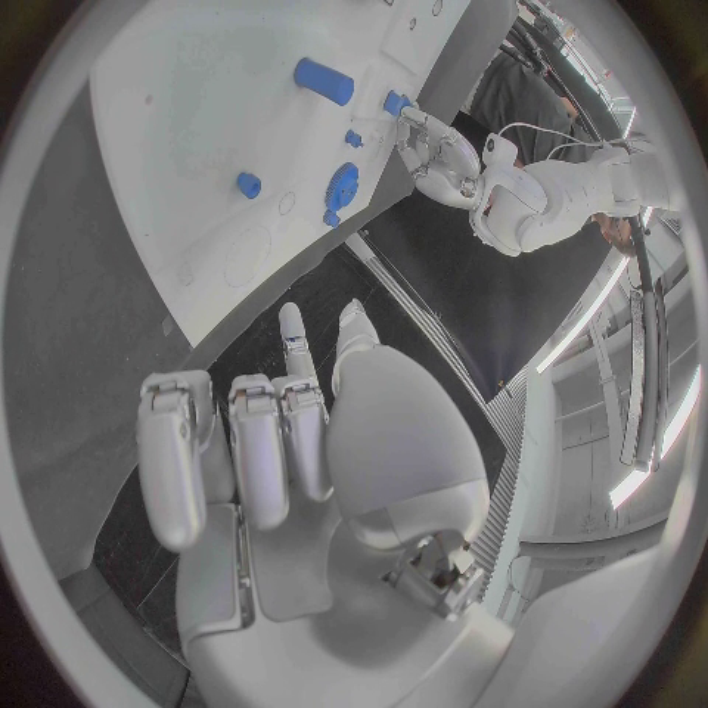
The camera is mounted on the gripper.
Q: Need the closer of the surface at (258, 279) and the surface at (177, 254) to the camera.
A: The surface at (177, 254), I think.
Q: whether the surface at (267, 217) is farther from the viewer than the surface at (499, 331)
(yes/no)
A: No.
Q: The surface at (450, 251) is it farther from camera than the surface at (219, 202)? (yes/no)
A: Yes.
Q: Compute the norm of the vector from the surface at (258, 279) to the surface at (267, 217).
A: About 0.072 meters, straight-line.
Q: The surface at (509, 313) is how far from the camera?
A: I'd estimate 1.222 meters.
Q: What is the true 3D distance from the surface at (450, 251) to the surface at (499, 331)?
A: That's roughly 0.668 meters.
